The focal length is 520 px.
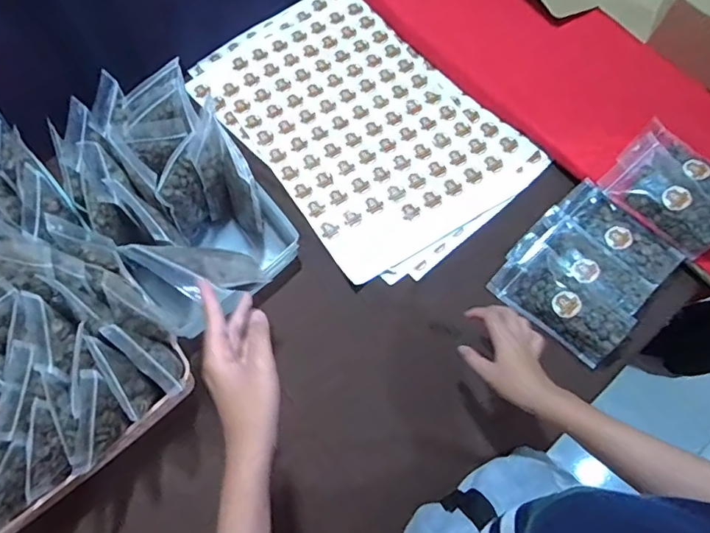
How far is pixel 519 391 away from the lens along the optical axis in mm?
550

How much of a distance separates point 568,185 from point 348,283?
0.365 m

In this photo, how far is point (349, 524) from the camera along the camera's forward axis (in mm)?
627

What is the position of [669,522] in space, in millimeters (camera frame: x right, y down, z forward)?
(184, 149, 309)

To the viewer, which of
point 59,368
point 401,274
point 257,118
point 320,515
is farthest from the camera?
point 257,118

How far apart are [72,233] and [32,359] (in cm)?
15.4

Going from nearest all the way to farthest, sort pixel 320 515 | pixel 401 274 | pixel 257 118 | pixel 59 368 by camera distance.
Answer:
pixel 59 368, pixel 320 515, pixel 401 274, pixel 257 118

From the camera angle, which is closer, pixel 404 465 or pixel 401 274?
pixel 404 465

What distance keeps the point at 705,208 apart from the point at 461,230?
316 millimetres

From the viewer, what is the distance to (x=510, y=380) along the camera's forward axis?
0.558 m

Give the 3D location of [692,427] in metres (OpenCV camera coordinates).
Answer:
(0.932, 0.444, 1.465)

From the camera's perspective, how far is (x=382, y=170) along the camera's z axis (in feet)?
2.592

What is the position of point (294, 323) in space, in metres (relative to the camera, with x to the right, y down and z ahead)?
(-0.078, 0.074, 0.662)

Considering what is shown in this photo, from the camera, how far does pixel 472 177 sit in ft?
2.593

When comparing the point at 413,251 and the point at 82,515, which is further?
the point at 413,251

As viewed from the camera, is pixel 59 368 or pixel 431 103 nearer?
pixel 59 368

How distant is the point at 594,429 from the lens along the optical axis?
1.642 ft

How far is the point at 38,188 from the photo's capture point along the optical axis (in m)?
0.604

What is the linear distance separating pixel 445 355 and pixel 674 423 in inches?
44.70

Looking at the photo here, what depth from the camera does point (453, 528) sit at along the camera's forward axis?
476 millimetres

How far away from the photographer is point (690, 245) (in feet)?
2.333

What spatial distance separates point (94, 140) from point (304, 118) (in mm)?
322

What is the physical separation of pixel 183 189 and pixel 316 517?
437 millimetres
